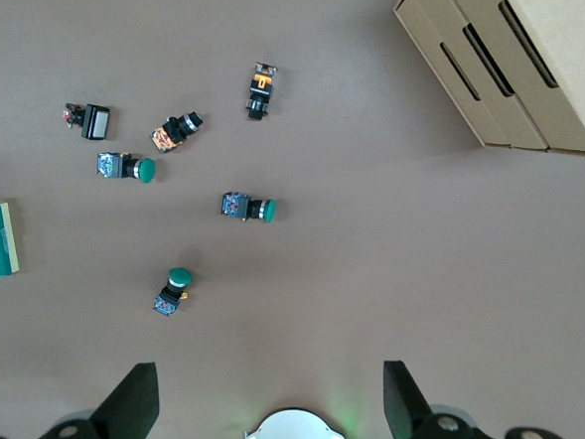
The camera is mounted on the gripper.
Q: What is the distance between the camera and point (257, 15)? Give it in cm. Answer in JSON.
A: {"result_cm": 55.6}
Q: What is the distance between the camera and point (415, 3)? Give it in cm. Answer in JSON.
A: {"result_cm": 47.0}
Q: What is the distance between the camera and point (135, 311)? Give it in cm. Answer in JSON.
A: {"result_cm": 67.3}
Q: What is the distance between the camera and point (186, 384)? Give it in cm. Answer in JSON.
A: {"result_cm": 70.3}
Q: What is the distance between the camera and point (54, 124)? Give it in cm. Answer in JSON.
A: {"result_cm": 60.4}
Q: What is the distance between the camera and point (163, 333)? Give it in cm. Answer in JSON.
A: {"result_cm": 68.0}
